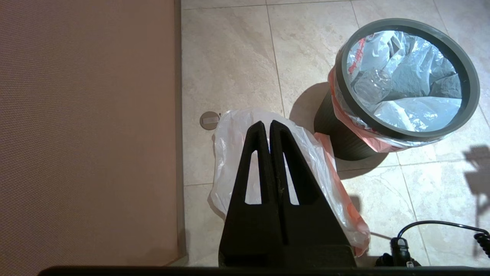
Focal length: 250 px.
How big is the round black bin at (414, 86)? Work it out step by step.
Actual span: about 25.6 cm
Endpoints: (355, 33), (459, 127)
Span in the image = sqrt((459 - 355)^2 + (127 - 33)^2) = 140 px
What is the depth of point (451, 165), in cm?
70.4
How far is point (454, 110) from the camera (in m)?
0.456
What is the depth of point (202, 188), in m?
0.656
